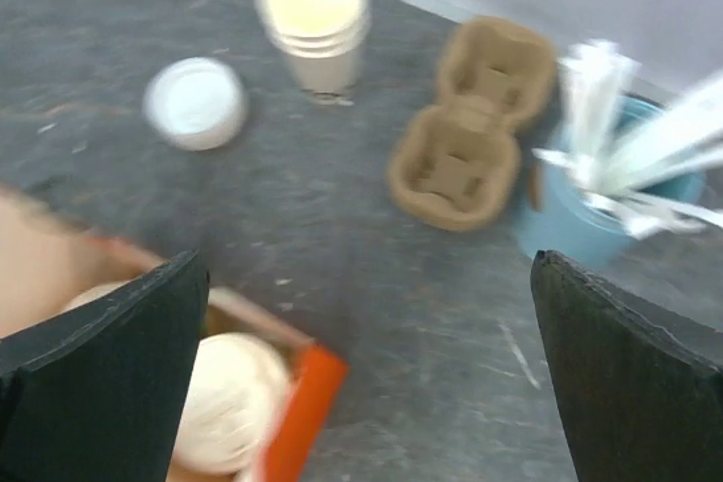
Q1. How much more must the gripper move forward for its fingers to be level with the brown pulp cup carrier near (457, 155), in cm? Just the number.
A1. 30.5

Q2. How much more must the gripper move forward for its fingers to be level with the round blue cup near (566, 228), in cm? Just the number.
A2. 19.2

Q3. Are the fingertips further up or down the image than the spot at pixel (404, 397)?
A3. up

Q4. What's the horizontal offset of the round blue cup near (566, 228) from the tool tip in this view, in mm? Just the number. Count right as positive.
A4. 157

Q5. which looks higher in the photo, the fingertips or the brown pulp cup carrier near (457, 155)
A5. the brown pulp cup carrier near (457, 155)

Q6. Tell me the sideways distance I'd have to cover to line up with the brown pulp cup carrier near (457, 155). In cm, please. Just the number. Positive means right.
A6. 8.3

